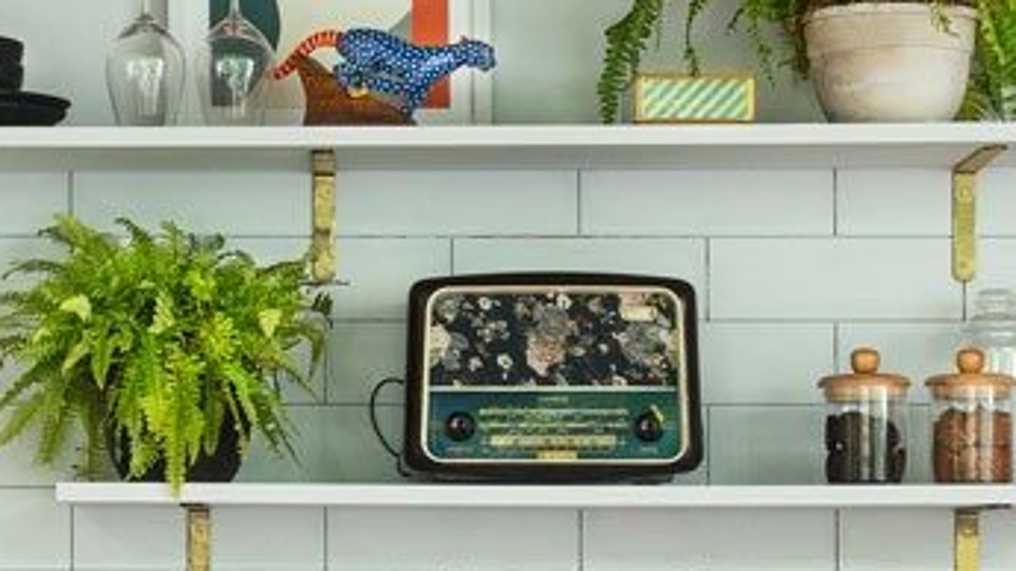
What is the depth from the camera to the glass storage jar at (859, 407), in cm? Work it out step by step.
Edges: (864, 346), (864, 484)
True size across the line of sight ≈ 17.8 cm
Size in pixels = 484 − 346 = 138 px
Focal length ≈ 2910 px
Distance from the camera = focal length × true size ÷ size in pixels = 2910 × 17.8 ÷ 138 = 375.3 cm
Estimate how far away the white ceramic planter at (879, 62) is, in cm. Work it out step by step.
Edges: (804, 52), (976, 52)
True size across the line of sight ≈ 21.9 cm
Size in pixels = 976 − 804 = 172 px
Distance from the camera = focal length × true size ÷ size in pixels = 2910 × 21.9 ÷ 172 = 370.5 cm
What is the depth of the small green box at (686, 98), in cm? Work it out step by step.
Edges: (630, 98), (757, 99)
True size across the line of sight ≈ 16.2 cm
Size in pixels = √((757 − 630)² + (99 − 98)²) = 127 px
Distance from the camera = focal length × true size ÷ size in pixels = 2910 × 16.2 ÷ 127 = 371.2 cm
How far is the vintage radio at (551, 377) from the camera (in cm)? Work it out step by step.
Edges: (402, 377), (701, 377)
True size across the line of sight ≈ 38.7 cm
Size in pixels = 701 − 402 = 299 px
Distance from the camera = focal length × true size ÷ size in pixels = 2910 × 38.7 ÷ 299 = 376.6 cm
